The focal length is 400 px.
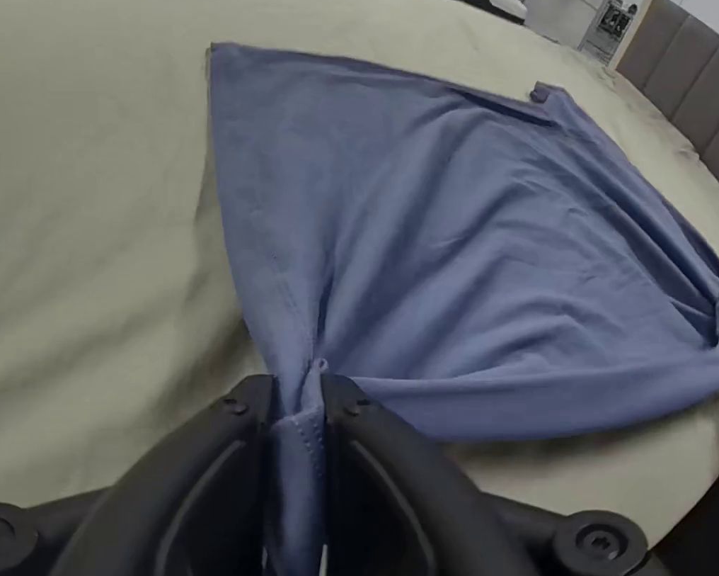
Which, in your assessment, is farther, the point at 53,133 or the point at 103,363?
the point at 53,133

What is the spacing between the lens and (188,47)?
341 mm

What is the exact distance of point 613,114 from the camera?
2.398 feet

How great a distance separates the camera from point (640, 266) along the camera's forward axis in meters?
0.355

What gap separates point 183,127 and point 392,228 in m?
0.177

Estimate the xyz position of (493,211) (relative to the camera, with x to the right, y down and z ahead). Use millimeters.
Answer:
(114, -61, 326)

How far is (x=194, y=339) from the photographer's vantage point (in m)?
0.191

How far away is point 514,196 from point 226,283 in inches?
10.59

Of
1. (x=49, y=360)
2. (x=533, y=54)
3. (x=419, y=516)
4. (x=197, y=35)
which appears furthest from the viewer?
(x=533, y=54)

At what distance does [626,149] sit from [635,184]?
0.881 feet

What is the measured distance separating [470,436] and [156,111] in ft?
1.023

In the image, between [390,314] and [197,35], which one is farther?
[197,35]

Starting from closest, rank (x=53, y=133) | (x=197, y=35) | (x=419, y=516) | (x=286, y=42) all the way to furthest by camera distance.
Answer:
1. (x=419, y=516)
2. (x=53, y=133)
3. (x=197, y=35)
4. (x=286, y=42)

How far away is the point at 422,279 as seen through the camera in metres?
0.259

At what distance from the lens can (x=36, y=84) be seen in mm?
242

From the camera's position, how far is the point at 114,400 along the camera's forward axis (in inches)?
6.28

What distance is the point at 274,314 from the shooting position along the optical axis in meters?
0.196

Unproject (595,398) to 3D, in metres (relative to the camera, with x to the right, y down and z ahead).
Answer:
(0.130, 0.065, 0.198)

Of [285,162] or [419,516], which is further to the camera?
[285,162]

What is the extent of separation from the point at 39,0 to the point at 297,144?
460 millimetres

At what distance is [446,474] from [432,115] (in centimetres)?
37.9

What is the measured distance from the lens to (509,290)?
0.271m

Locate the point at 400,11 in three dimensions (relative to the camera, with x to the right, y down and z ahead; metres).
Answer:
(0.095, -0.510, 0.634)
